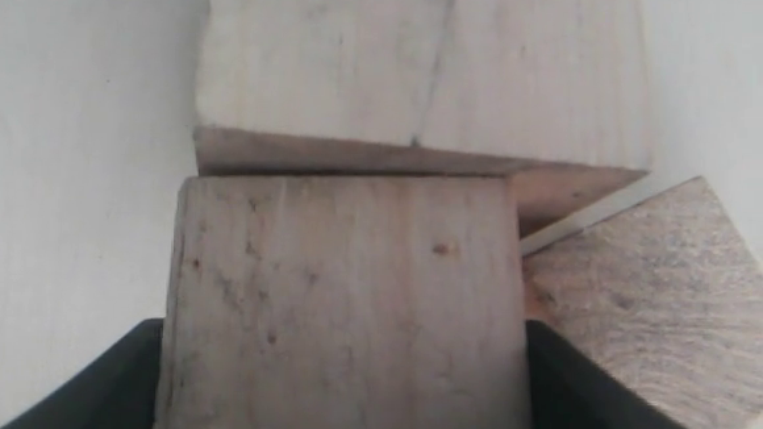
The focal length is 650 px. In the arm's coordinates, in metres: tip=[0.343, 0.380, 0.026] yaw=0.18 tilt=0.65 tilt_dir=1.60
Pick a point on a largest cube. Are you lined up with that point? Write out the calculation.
Largest cube: pixel (429, 29)
Spot straight below the gripper: (348, 368)
Offset right in the picture ≈ 0.009 m
Offset up in the picture ≈ 0.055 m
Picture right, in the arm's axes = (cos(yaw), sin(yaw)) = (cos(0.18), sin(0.18)) = (0.984, 0.179)
Picture up, in the arm's axes = (-sin(yaw), cos(yaw)) = (-0.179, 0.984)
Move = offset right × picture right + offset up × picture up = 0.009 × (0.984, 0.179) + 0.055 × (-0.179, 0.984) = (-0.001, 0.056) m
Goal = tip + move = (0.343, 0.380) + (-0.001, 0.056) = (0.342, 0.436) m
Length of the move = √((-0.001)² + 0.056²) = 0.056 m
Lined up (within 0.02 m)? 0.056 ≥ 0.02, so no
